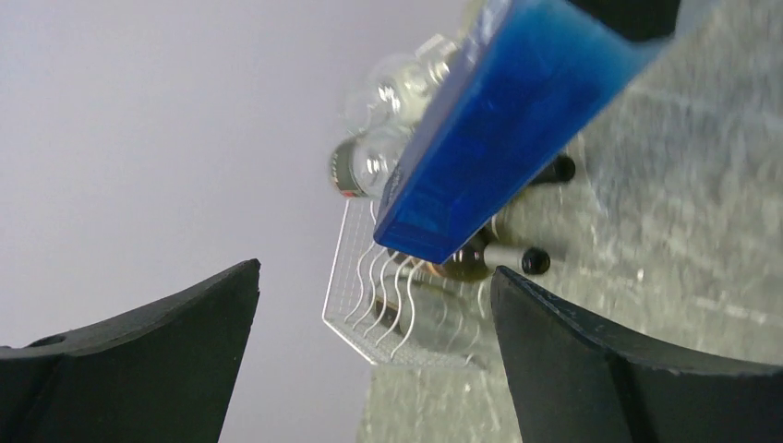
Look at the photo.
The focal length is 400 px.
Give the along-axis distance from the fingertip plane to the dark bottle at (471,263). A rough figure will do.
17 centimeters
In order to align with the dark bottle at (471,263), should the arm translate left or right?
right
